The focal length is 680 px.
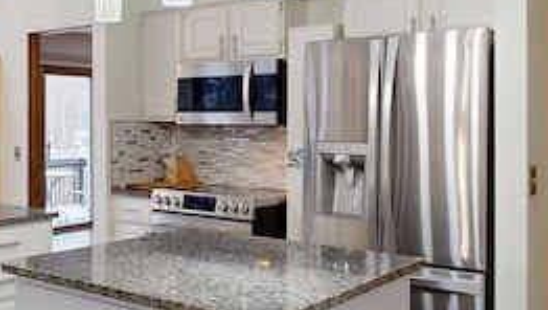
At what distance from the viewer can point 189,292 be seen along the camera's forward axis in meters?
1.80

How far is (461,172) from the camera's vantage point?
10.9 feet

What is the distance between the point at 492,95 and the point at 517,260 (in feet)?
2.40

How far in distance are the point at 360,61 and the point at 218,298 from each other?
2086 millimetres

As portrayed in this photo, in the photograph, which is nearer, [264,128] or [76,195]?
[264,128]

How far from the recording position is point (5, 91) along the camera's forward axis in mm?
5528

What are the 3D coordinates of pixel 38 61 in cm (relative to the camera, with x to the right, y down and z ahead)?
(-196, -77, 540)

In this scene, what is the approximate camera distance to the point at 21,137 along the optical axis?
5.50m

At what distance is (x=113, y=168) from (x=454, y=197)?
2364mm

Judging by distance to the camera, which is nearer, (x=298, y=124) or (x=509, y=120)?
(x=509, y=120)

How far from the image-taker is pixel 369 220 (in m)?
3.56

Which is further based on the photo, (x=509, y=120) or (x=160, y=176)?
(x=160, y=176)

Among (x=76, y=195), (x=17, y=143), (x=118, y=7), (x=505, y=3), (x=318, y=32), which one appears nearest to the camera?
(x=118, y=7)

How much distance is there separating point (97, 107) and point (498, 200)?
2.64m

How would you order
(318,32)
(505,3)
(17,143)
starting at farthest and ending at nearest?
1. (17,143)
2. (318,32)
3. (505,3)

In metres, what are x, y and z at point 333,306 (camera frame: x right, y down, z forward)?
(0.14, 0.39, 1.86)

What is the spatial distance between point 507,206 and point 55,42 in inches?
198

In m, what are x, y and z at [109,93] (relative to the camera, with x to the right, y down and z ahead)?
(-1.13, -0.42, 4.56)

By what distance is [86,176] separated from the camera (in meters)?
7.52

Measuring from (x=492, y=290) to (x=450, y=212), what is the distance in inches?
14.9

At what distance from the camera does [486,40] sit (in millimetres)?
3258

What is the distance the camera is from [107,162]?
4.64 meters

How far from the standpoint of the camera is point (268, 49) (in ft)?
13.8
